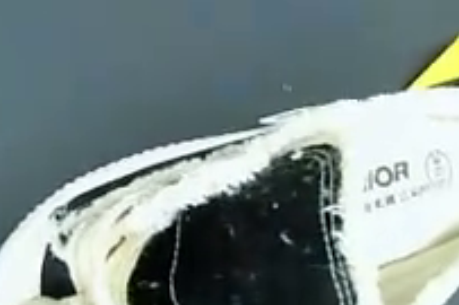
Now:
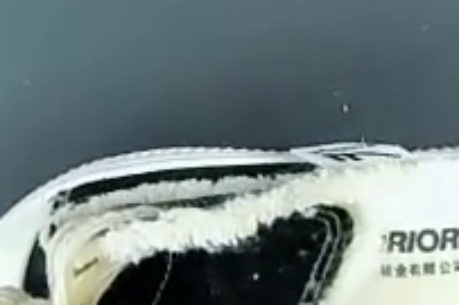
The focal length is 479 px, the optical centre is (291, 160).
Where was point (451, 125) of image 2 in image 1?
[381, 80]
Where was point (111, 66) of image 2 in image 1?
[72, 92]
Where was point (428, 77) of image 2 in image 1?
[350, 45]
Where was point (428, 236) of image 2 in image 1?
[383, 172]
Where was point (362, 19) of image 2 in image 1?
[286, 8]
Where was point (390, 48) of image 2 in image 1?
[313, 27]
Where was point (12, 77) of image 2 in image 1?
out of view
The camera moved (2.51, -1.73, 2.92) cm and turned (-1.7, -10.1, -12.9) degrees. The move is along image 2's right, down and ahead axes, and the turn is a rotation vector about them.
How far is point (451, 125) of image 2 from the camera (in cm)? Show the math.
In image 1: (381, 80)
Lens distortion: too large to triangulate
Depth by eye ≈ 19.2 cm
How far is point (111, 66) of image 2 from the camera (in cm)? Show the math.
In image 1: (72, 92)
Lens distortion: too large to triangulate
Depth by eye ≈ 21.7 cm
